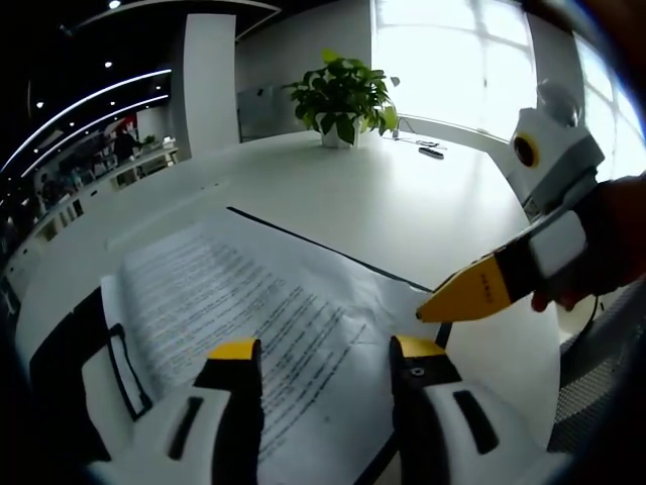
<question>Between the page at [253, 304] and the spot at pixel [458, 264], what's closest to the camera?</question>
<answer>The page at [253, 304]</answer>
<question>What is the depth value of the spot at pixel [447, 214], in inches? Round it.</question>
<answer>Roughly 11 inches</answer>
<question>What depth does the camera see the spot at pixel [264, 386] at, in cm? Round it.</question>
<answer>Roughly 10 centimetres</answer>
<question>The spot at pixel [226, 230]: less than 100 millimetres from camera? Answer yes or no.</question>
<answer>No</answer>
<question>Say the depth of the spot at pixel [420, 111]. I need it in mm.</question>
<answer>Roughly 1712 millimetres</answer>
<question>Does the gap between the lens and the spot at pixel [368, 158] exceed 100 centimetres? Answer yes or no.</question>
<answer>No</answer>
